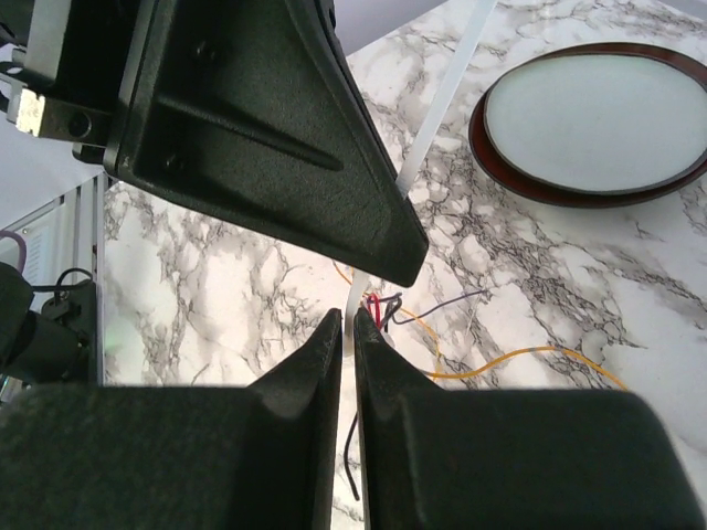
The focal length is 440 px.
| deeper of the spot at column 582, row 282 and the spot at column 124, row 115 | spot at column 582, row 282 |
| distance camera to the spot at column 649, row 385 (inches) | 11.0 |
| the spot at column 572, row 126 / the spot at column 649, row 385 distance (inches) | 8.9 |
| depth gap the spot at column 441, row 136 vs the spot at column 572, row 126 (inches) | 3.0 |
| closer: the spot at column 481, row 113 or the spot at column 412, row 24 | spot at column 481, row 113 |
